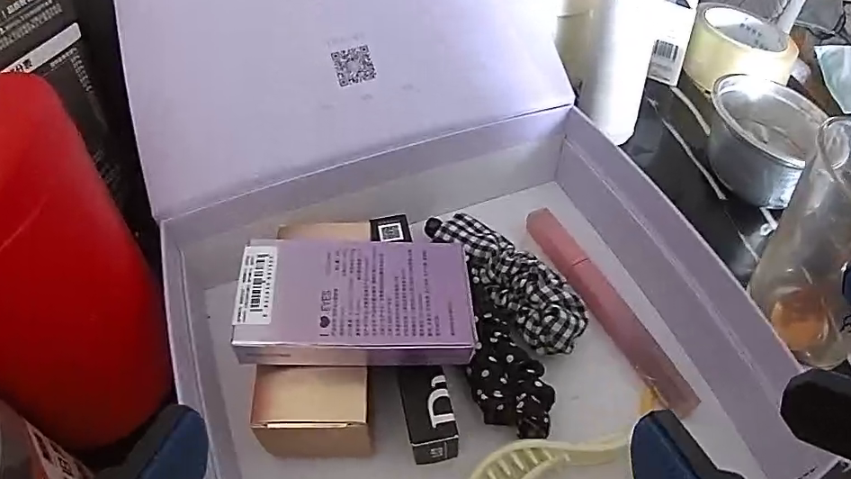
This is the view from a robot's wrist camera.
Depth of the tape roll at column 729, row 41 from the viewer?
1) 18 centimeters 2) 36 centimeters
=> 2
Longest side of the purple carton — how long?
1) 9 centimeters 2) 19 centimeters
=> 1
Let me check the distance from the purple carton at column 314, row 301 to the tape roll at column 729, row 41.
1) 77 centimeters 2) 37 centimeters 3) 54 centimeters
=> 2
